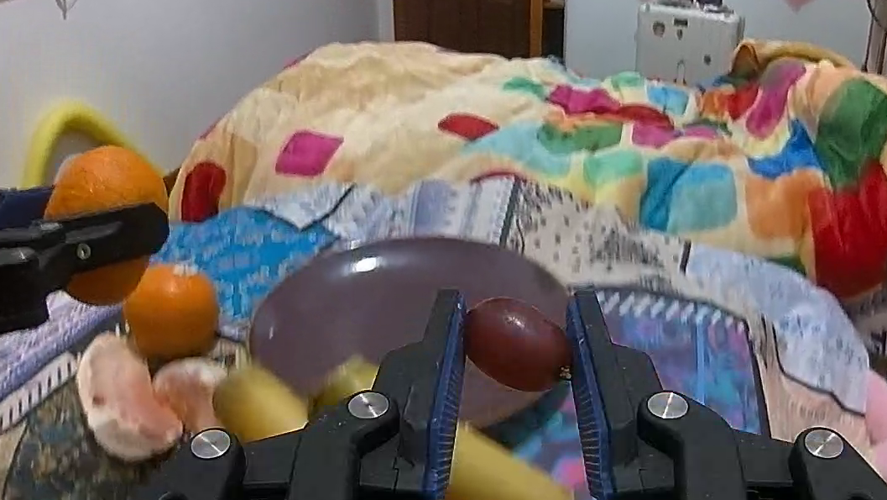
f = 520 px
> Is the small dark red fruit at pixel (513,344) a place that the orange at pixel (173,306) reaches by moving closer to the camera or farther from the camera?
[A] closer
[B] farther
[A]
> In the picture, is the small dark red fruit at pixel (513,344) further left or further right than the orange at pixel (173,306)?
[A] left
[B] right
[B]
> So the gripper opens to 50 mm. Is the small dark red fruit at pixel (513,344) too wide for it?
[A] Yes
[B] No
[B]
